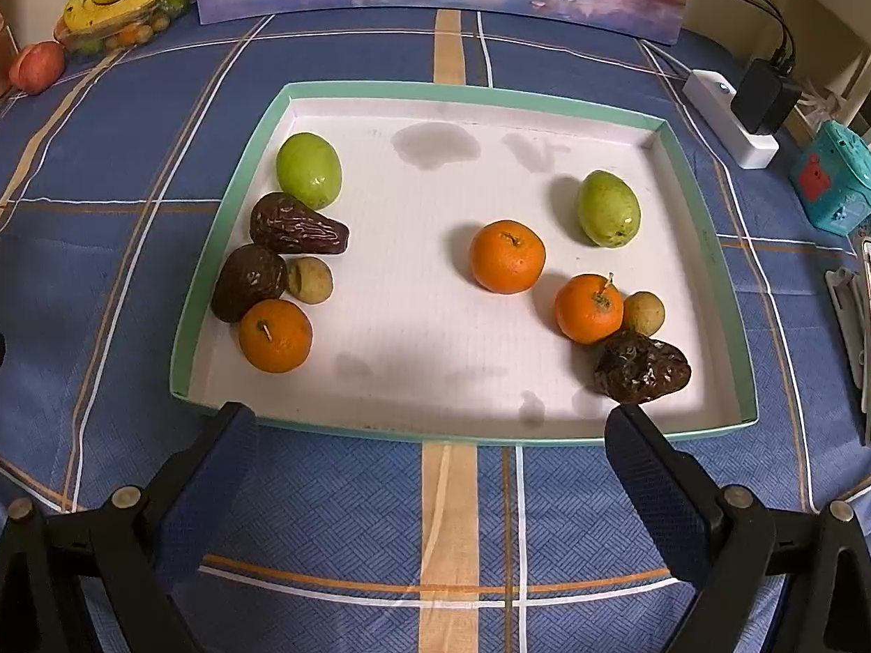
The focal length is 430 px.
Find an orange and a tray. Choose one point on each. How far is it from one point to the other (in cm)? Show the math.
Orange: at (505, 251), depth ~ 20.8 cm
Tray: at (416, 352), depth ~ 21.3 cm
Difference in the image plane ~ 6.7 cm
Depth difference = 21.3 - 20.8 = 0.5 cm
Distance = sqrt(difference in the image plane**2 + depth difference**2) = sqrt(6.7**2 + 0.5**2) = 6.7 cm
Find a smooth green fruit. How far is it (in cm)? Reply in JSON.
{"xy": [308, 166], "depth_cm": 22.9}
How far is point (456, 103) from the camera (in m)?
0.291
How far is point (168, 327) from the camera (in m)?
0.215
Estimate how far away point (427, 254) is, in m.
0.243
